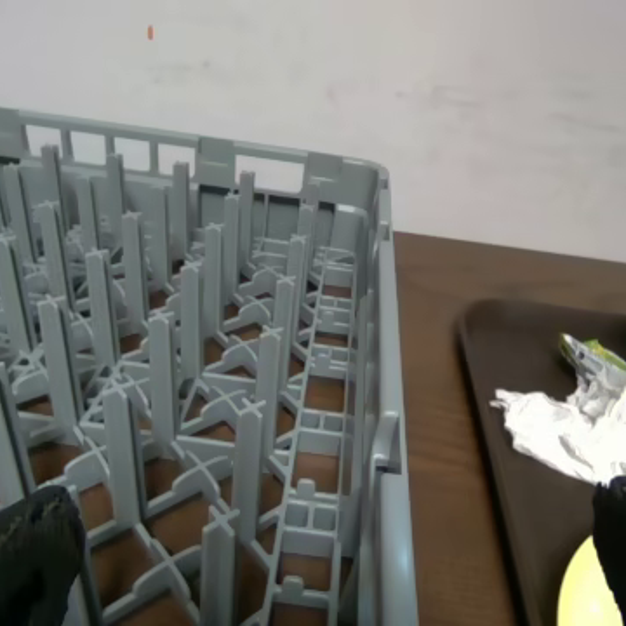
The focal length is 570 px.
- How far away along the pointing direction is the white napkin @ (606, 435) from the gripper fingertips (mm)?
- 199 millimetres
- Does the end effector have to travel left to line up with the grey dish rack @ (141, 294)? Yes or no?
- Yes
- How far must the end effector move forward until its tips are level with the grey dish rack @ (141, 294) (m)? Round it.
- 0.28 metres
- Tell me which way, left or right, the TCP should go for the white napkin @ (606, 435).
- Right
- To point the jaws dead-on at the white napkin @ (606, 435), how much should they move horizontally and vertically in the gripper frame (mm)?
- Right: 165 millimetres / down: 141 millimetres
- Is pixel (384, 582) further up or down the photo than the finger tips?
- Down
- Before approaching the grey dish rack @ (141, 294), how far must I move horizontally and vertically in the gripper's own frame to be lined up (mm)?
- Left: 130 millimetres / down: 87 millimetres
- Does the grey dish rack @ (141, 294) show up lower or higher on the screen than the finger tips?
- Higher
